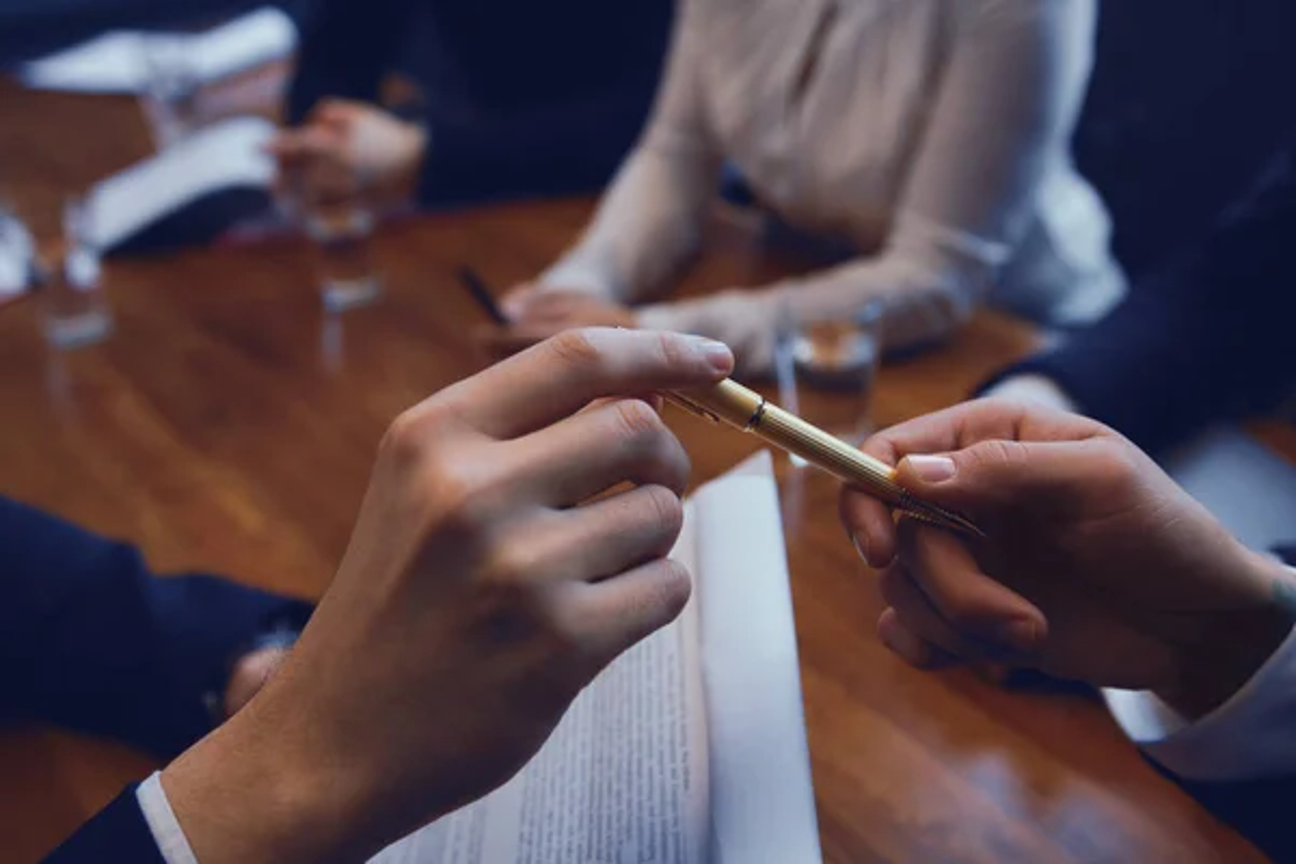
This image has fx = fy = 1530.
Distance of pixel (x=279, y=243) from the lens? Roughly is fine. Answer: about 4 ft
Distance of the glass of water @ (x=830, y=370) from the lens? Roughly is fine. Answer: about 3 ft
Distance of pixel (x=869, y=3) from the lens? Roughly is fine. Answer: about 4 ft
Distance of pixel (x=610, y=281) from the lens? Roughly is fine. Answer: about 4 ft
